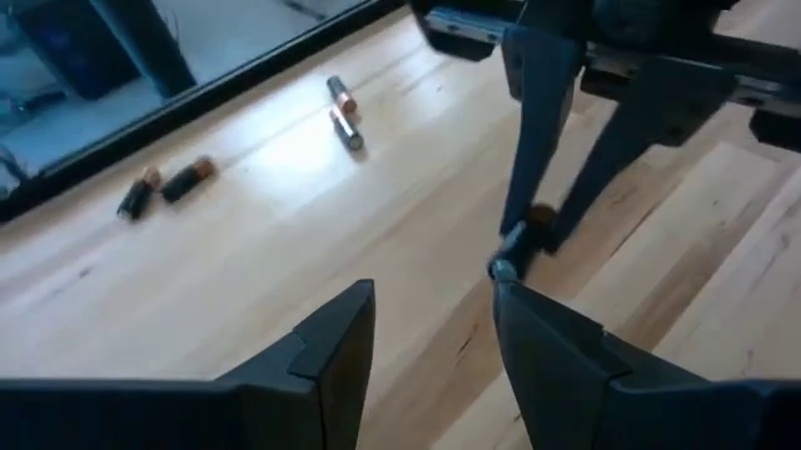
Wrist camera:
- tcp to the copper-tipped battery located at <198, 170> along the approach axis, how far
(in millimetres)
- 233 mm.
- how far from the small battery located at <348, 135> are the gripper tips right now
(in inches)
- The gap is 9.4 in.
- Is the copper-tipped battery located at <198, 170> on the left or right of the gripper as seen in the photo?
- Left, as far as I can tell.
